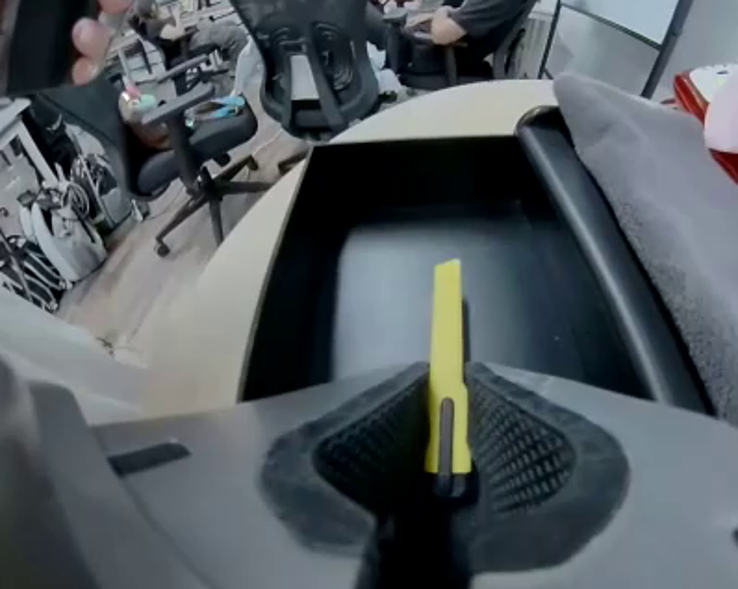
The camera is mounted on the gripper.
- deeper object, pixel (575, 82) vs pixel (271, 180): pixel (271, 180)
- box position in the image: (288, 256)
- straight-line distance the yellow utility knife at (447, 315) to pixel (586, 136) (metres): 0.11
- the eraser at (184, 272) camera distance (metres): No eraser visible
